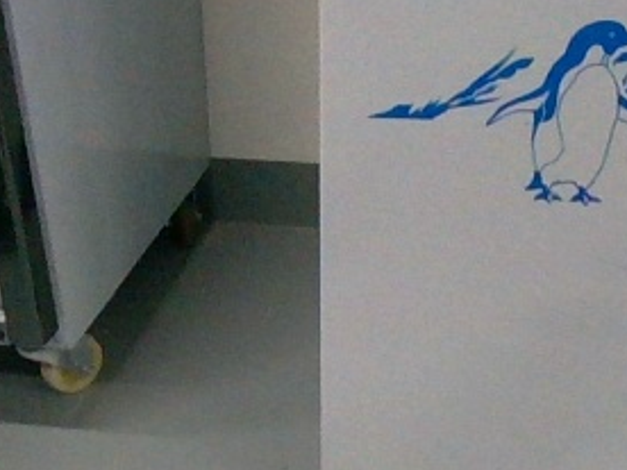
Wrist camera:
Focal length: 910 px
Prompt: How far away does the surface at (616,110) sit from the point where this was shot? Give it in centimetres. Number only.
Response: 60.7

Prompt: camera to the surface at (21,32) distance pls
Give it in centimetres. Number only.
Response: 78.4

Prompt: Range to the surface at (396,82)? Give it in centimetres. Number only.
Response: 62.8

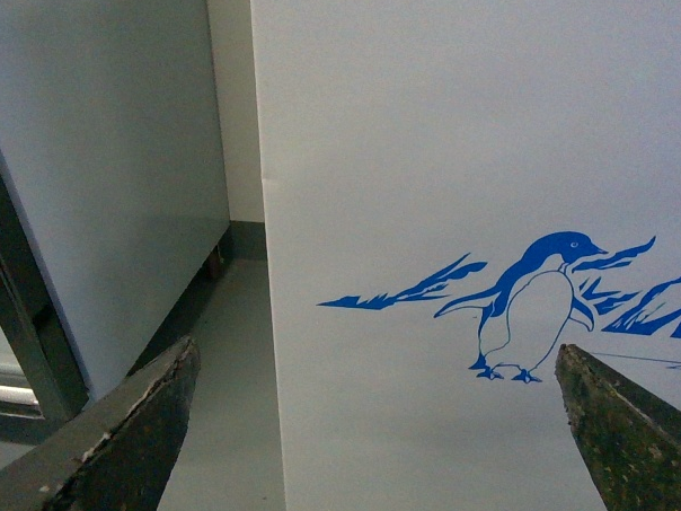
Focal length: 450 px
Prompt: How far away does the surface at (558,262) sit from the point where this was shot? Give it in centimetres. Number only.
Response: 29.3

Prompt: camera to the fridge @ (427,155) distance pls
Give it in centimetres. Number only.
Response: 26.8

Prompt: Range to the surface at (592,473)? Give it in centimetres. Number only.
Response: 8.7

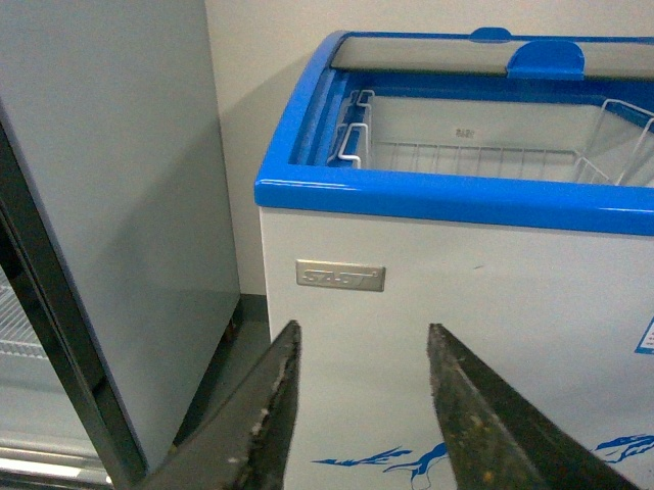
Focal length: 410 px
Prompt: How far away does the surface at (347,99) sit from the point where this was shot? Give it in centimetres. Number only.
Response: 54.4

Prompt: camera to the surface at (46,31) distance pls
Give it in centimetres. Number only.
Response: 44.0

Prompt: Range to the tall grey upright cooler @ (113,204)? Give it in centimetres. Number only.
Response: 57.4

